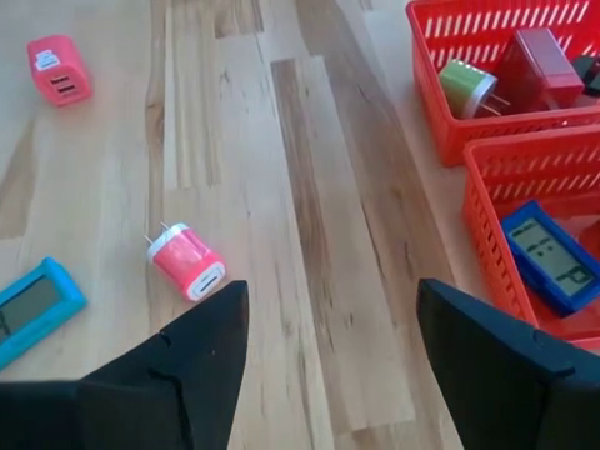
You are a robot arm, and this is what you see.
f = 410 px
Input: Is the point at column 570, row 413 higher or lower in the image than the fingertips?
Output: The point at column 570, row 413 is lower in the image.
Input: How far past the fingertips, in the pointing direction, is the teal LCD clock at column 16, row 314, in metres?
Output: Something like 0.10 metres.
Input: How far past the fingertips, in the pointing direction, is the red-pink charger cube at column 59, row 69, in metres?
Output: Something like 0.23 metres.
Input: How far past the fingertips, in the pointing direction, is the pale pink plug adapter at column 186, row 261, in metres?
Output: Something like 0.11 metres.
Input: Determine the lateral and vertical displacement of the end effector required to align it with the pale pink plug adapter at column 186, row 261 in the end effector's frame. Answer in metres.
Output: You'd move 0.07 metres to the left and 0.04 metres down.
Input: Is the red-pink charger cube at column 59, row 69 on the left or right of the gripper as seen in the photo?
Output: Should be left.
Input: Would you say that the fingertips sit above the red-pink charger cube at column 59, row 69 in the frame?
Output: No.
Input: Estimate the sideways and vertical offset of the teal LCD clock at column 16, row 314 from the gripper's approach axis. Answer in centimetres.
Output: To center the teal LCD clock at column 16, row 314 on the tool axis, the gripper moves 18 centimetres to the left and 7 centimetres down.
